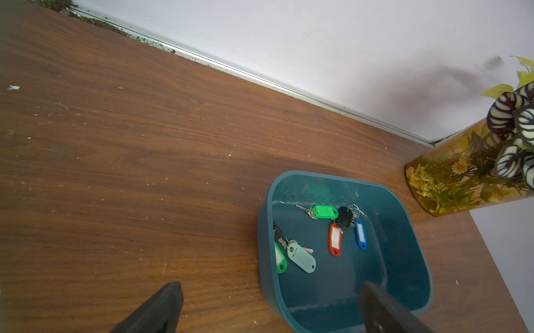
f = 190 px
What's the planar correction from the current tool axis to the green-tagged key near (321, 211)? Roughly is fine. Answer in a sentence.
It's 9 centimeters to the right and 9 centimeters down.
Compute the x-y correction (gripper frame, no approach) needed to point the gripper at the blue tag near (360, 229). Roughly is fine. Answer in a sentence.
The in-plane displacement from the gripper axis to the blue tag near (360, 229) amounts to 16 centimeters to the right and 13 centimeters down.
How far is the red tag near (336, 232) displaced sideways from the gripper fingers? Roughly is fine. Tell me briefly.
Around 11 centimeters to the right.
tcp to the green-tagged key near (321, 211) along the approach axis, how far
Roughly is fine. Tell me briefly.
Roughly 19 centimeters.
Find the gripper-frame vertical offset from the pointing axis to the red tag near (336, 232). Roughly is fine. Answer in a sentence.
The up/down move of the end effector in its own frame that lines it up with the red tag near (336, 232) is 12 centimeters down.
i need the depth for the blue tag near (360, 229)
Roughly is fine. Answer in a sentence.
The depth is 32 centimeters.
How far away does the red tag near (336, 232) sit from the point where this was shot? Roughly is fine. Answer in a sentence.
It's 30 centimeters away.
